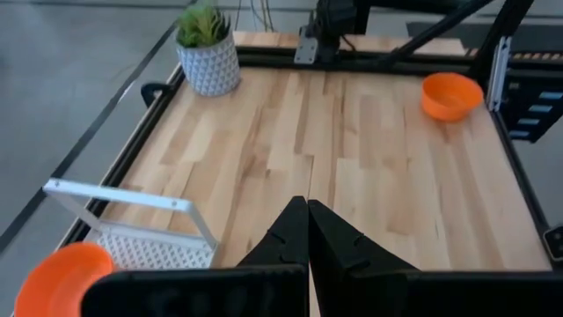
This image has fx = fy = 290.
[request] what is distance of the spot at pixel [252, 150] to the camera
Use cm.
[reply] 57.7 centimeters
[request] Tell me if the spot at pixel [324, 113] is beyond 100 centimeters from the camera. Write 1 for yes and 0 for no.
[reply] 0
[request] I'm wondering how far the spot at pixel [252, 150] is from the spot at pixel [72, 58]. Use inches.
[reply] 107.9 inches
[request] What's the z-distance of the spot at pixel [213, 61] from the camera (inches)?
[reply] 24.6 inches
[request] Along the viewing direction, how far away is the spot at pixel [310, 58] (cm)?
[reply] 72.0 centimeters
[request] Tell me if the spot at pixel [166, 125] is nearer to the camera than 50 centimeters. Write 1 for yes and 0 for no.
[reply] 0
